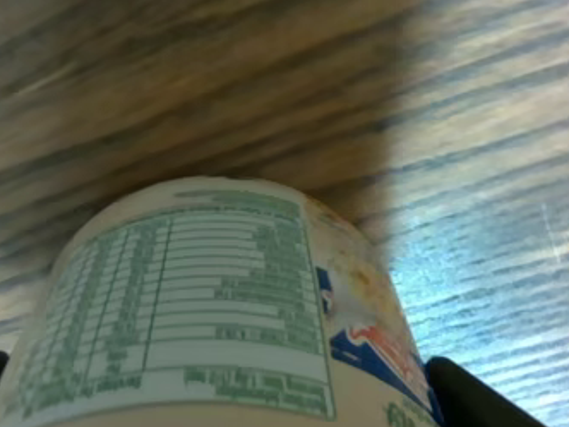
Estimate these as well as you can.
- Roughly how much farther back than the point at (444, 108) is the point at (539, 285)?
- 2 centimeters
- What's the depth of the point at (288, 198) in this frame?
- 10 centimeters
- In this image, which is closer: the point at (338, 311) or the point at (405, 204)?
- The point at (338, 311)
